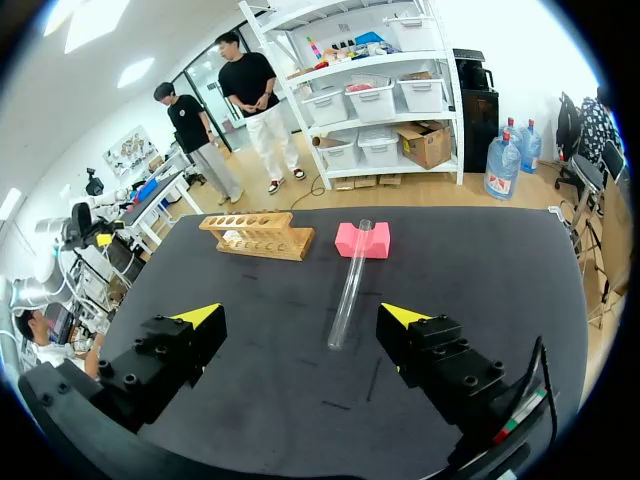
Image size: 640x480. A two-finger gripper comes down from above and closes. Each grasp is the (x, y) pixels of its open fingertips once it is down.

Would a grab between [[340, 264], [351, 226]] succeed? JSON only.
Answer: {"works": true}

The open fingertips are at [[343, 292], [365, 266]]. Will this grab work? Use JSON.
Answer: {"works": false, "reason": "too_narrow"}

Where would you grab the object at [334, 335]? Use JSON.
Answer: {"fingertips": [[349, 262], [392, 258]]}

